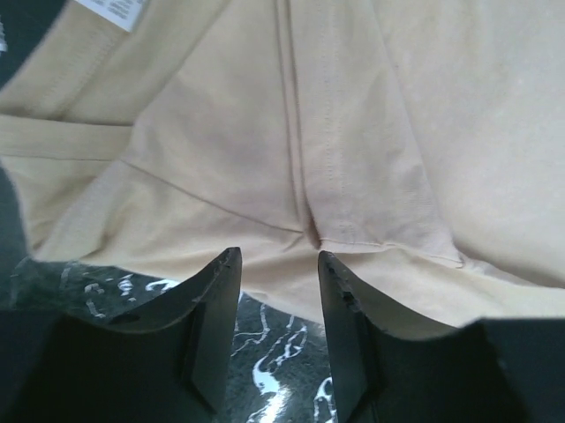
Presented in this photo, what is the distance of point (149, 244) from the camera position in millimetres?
188

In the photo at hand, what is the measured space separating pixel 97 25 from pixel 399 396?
182mm

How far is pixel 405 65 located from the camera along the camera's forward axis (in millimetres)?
185

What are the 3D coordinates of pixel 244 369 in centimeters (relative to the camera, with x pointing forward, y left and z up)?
(23.3, 2.7, -10.6)

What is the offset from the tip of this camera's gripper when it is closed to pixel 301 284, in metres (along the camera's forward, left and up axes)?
(0.067, -0.013, -0.024)

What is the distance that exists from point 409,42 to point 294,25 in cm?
6.3

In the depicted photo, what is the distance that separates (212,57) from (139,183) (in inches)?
2.88

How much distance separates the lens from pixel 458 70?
0.627ft

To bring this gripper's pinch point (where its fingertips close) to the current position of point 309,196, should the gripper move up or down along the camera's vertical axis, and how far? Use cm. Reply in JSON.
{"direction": "up", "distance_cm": 3.0}

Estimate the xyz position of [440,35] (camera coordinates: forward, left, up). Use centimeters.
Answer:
(18.3, -8.4, 9.6)

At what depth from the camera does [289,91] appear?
0.179 meters

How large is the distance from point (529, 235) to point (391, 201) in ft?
0.376

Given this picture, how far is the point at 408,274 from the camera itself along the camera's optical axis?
22.8 centimetres

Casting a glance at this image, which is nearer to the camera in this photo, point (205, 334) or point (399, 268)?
point (205, 334)

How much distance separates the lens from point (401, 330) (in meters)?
0.066

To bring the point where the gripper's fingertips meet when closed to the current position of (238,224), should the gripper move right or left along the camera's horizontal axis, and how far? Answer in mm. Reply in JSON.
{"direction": "left", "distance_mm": 23}

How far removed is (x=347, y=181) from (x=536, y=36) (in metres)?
0.135

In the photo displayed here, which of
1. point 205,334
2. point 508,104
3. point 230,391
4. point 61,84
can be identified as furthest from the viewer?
point 230,391

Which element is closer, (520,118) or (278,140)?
(278,140)

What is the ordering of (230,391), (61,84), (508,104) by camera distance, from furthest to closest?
1. (230,391)
2. (508,104)
3. (61,84)

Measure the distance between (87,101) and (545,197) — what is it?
28.5 cm

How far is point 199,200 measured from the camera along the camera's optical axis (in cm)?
18.7

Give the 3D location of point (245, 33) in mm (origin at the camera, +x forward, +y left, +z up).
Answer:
(164, 18, 88)

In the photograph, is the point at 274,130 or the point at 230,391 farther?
the point at 230,391

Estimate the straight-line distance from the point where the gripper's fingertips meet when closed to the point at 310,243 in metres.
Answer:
0.059

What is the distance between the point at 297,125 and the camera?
0.185 meters

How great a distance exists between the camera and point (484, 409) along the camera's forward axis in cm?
3.3
